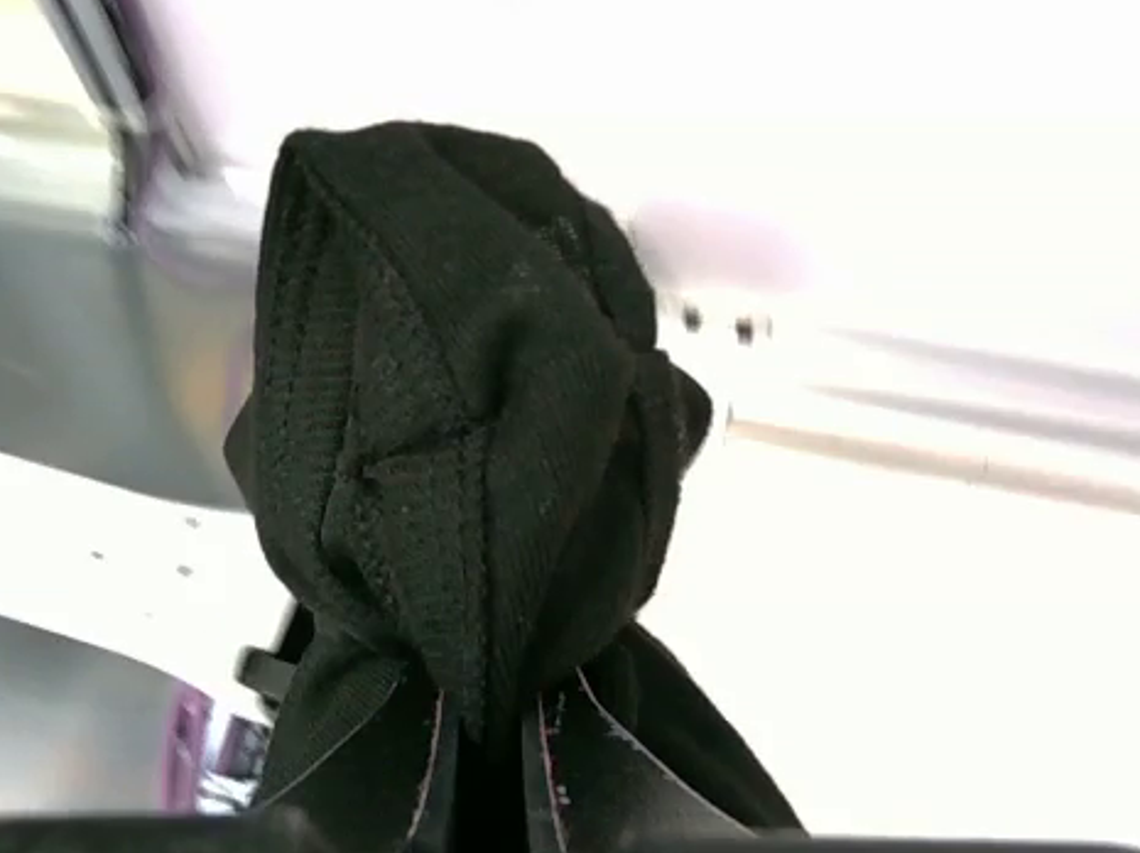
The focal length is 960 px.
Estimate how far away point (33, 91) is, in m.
0.636
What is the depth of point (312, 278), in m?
0.120
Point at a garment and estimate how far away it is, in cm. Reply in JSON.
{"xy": [464, 437], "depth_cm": 10.7}
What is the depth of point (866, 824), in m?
0.406
